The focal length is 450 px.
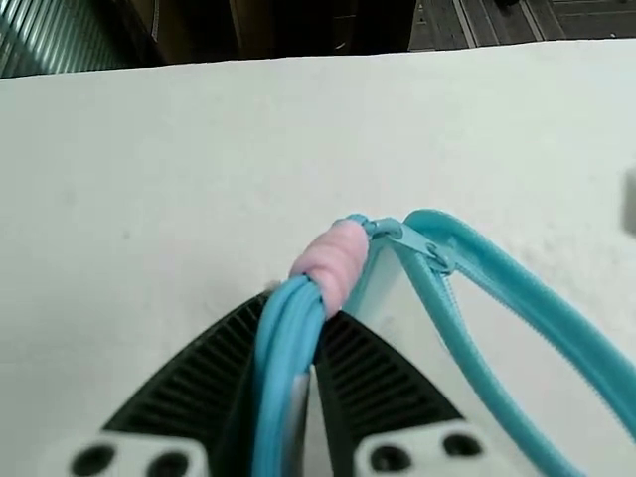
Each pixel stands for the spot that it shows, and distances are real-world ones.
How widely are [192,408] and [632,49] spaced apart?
0.462 meters

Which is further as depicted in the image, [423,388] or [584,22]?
[584,22]

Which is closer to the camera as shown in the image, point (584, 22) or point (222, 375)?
point (222, 375)

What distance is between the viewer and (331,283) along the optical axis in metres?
0.115

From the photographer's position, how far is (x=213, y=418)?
8.5 cm

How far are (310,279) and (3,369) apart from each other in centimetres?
27.2

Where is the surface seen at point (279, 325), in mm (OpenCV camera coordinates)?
(-9, 21, 106)

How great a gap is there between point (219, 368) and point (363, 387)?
31 millimetres

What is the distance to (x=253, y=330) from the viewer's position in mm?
112

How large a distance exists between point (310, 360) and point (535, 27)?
5.712 feet

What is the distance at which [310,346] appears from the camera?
10.5cm

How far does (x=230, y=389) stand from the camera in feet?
0.301

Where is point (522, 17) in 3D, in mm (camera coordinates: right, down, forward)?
(695, -748, 1535)

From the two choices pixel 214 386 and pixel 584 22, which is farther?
pixel 584 22

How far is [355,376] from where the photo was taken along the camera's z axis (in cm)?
9.4

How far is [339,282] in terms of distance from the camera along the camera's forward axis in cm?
11.7

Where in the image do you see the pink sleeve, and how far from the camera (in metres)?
(333, 254), 0.123 metres

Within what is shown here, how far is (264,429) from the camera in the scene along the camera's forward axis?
97 millimetres
